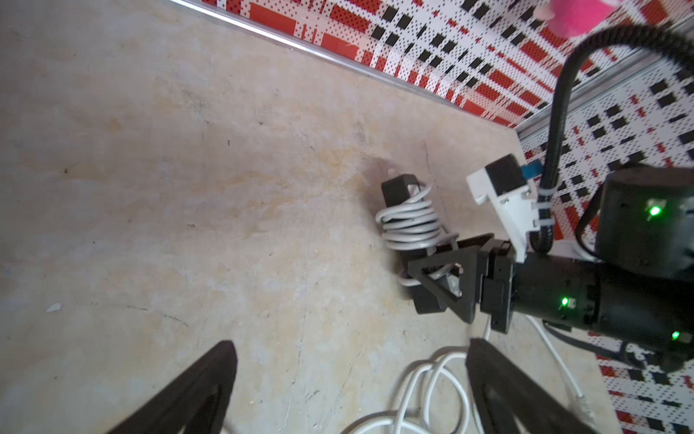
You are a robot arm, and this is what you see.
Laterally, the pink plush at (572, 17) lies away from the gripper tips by 28 cm to the right.
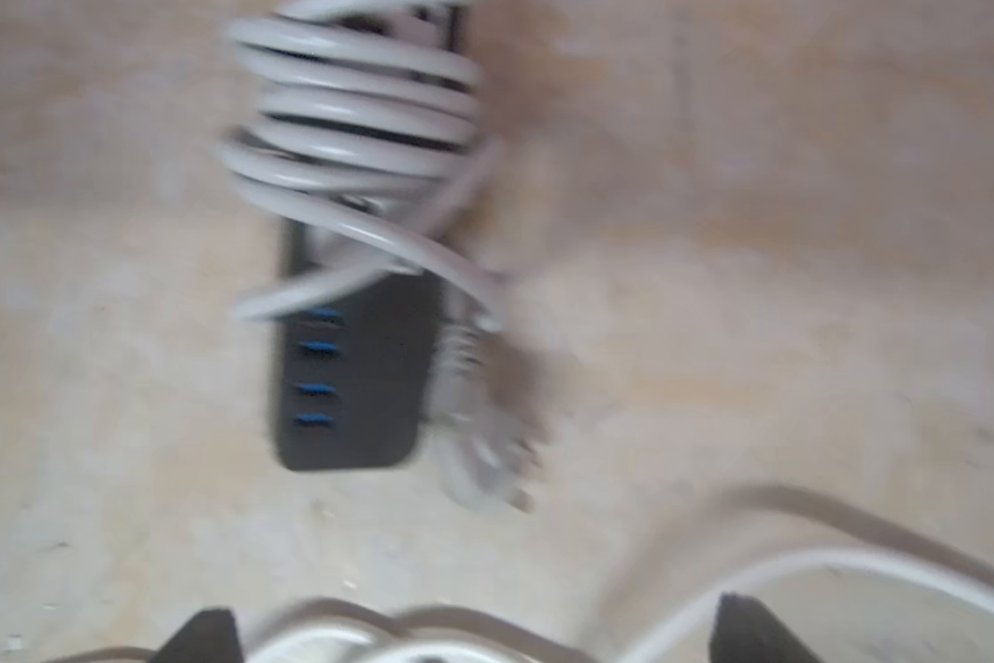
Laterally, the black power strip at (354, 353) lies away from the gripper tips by 4 cm to the left.
